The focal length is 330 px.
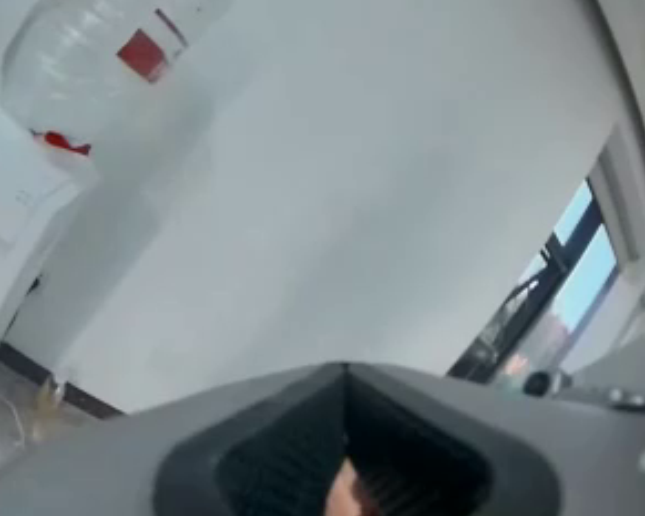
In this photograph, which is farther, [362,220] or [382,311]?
[382,311]

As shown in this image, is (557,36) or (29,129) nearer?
(29,129)

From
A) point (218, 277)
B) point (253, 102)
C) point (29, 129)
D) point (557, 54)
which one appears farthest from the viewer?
point (557, 54)

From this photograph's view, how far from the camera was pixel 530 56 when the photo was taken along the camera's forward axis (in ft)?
3.560

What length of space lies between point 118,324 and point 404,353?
1.053m

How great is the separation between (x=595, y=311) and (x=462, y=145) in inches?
100.11

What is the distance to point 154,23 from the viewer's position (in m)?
0.401

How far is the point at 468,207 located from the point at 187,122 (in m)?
1.032

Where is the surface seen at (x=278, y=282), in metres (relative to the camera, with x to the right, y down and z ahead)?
(-0.139, 0.078, 1.050)

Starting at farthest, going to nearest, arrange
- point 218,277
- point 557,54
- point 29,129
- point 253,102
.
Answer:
point 557,54
point 218,277
point 253,102
point 29,129

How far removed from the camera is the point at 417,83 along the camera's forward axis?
0.972 metres

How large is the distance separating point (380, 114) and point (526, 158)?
75.4cm

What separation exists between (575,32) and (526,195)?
0.866 metres

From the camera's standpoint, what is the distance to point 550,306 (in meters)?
2.169

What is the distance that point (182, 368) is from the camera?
1045 mm

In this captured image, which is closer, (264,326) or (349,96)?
(349,96)

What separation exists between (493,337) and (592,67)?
1.720 metres

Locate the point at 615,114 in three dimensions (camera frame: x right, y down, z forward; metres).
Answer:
(1.679, -0.760, 1.407)

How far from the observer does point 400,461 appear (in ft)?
0.283

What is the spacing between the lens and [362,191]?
3.411 ft

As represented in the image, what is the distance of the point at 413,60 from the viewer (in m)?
0.940

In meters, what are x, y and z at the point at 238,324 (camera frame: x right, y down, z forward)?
(-0.266, 0.215, 1.054)

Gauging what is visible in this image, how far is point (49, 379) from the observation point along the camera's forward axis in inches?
35.09
